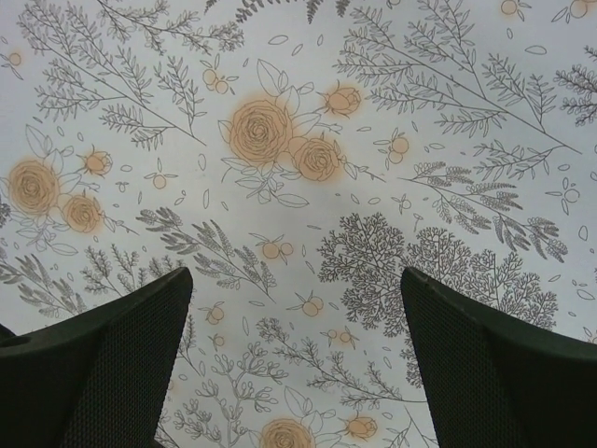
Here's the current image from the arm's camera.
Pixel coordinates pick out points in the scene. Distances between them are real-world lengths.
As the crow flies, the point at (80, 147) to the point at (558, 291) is 0.329 metres.
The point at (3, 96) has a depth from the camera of 0.255 metres.
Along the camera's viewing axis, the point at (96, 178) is 0.255 metres out.
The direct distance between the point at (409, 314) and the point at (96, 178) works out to 0.227 metres.
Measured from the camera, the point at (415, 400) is 0.247 metres away.
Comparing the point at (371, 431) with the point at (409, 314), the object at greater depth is the point at (371, 431).
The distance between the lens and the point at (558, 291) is 0.226 metres.
